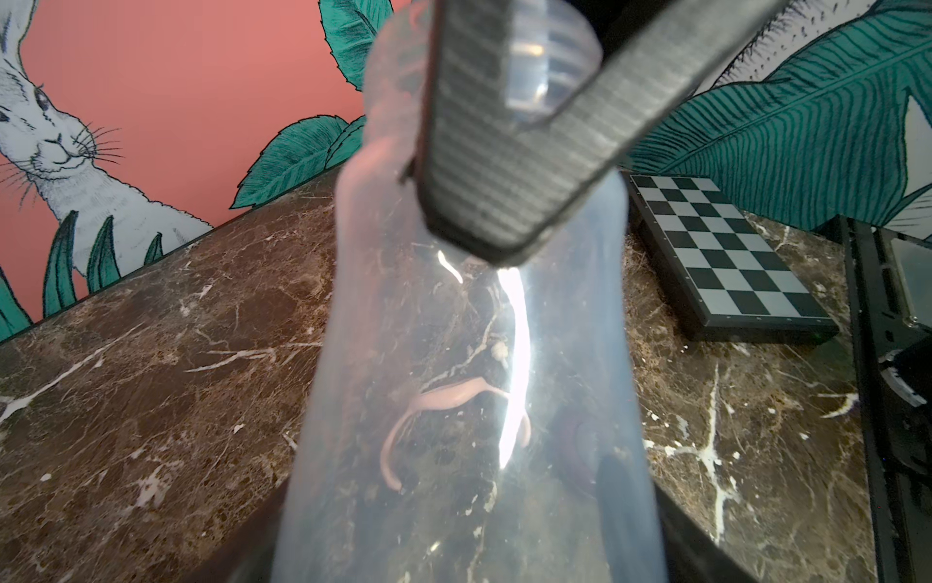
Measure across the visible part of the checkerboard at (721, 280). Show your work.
Real size ≈ 27.9 cm
Endpoints: (631, 175), (773, 341)
Size in pixels = √((773 - 631)² + (341 - 175)²) = 218 px
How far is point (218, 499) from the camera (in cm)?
24.9
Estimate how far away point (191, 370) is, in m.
0.314
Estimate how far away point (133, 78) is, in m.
0.353
